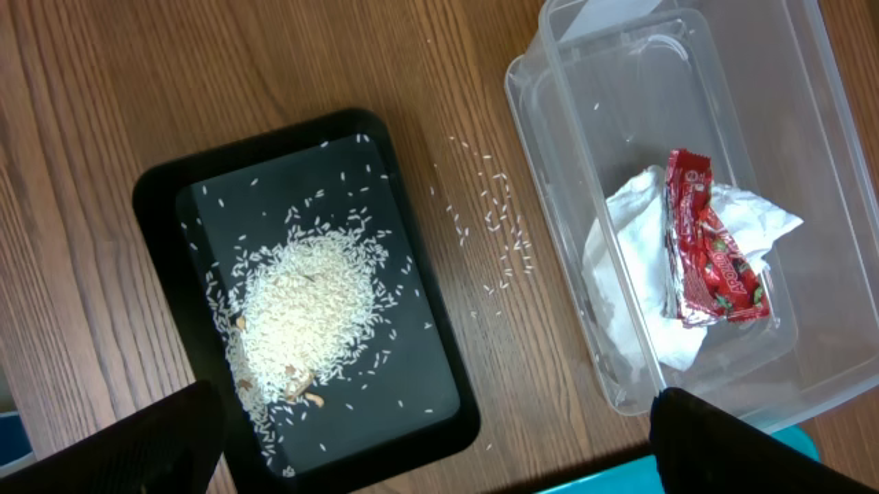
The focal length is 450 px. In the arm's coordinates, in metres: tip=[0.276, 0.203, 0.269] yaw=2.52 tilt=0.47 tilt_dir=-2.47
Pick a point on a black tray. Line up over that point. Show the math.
Black tray: pixel (382, 438)
Spot straight below the gripper: (394, 287)
Error right in the image ~ -0.009 m
Error up in the image ~ -0.125 m
Image right, in the arm's axes = (cos(yaw), sin(yaw)) = (cos(2.52), sin(2.52)) = (-0.813, 0.582)
Image up, in the arm's axes = (-sin(yaw), cos(yaw)) = (-0.582, -0.813)
Move = error right * image right + error up * image up = -0.009 * (-0.813, 0.582) + (-0.125) * (-0.582, -0.813) = (0.080, 0.096) m
New position = tip + move = (0.276, 0.203) + (0.080, 0.096) = (0.356, 0.299) m
Distance to move = sqrt(0.080**2 + 0.096**2) = 0.125 m
Lined up before moving (within 0.02 m)? 0.125 >= 0.02, so no
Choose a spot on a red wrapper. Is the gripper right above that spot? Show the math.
Red wrapper: pixel (716, 290)
Spot straight below the gripper: (394, 287)
Error right in the image ~ 0.238 m
Error up in the image ~ 0.003 m
Image right, in the arm's axes = (cos(yaw), sin(yaw)) = (cos(2.52), sin(2.52)) = (-0.813, 0.582)
Image up, in the arm's axes = (-sin(yaw), cos(yaw)) = (-0.582, -0.813)
Move = error right * image right + error up * image up = 0.238 * (-0.813, 0.582) + 0.003 * (-0.582, -0.813) = (-0.195, 0.136) m
New position = tip + move = (0.276, 0.203) + (-0.195, 0.136) = (0.081, 0.339) m
Distance to move = sqrt((-0.195)**2 + 0.136**2) = 0.238 m
Lined up (within 0.02 m)? 0.238 >= 0.02, so no
